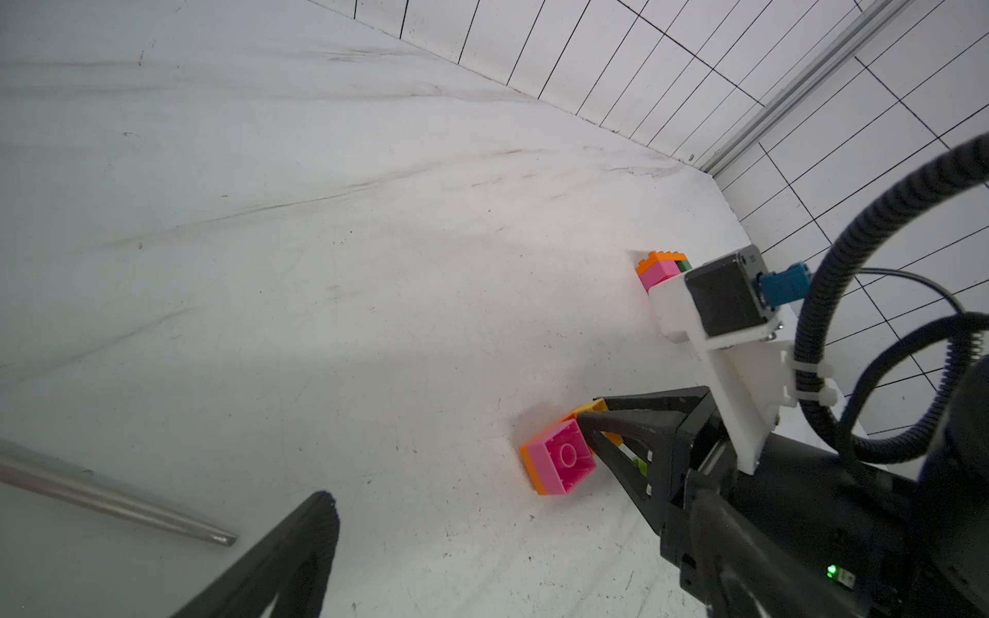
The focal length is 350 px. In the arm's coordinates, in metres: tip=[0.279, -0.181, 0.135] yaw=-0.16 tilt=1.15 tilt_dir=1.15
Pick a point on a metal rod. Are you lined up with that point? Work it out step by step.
Metal rod: pixel (106, 495)
Going straight down, the gripper lands at: (398, 535)
Error right in the picture ~ -0.117 m
Error up in the picture ~ 0.009 m
Picture right, in the arm's axes = (cos(yaw), sin(yaw)) = (cos(-0.16), sin(-0.16)) = (0.987, -0.159)
Picture up, in the arm's axes = (-sin(yaw), cos(yaw)) = (0.159, 0.987)
Move = error right * picture right + error up * picture up = -0.117 * (0.987, -0.159) + 0.009 * (0.159, 0.987) = (-0.114, 0.027) m
Goal = tip + move = (0.279, -0.181) + (-0.114, 0.027) = (0.165, -0.154) m
Distance to move = sqrt((-0.114)**2 + 0.027**2) = 0.117 m
Lined up (within 0.02 m)? 0.117 >= 0.02, so no
